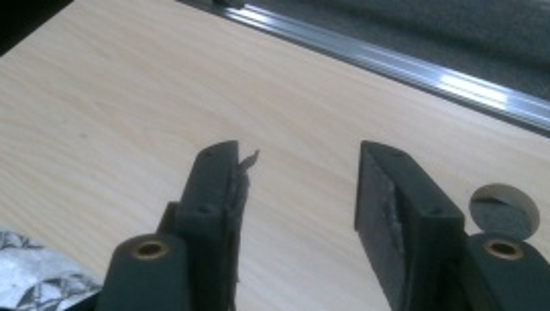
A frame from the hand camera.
Could you figure out which of the cloth at (1, 263) and the point at (155, 153) is farther away?
a: the point at (155, 153)
b: the cloth at (1, 263)
Answer:
a
checking depth order, the point at (21, 45) or the point at (512, 106) nearer the camera?
a: the point at (21, 45)
b: the point at (512, 106)
Answer:
a
Now find how far the point at (155, 153) is from the cloth at (1, 263).
a: 0.456m
b: 0.268m
Answer:
b
Is the point at (13, 242) in front of the point at (253, 141), as seen from the camera?
a: Yes
b: No
Answer:
a
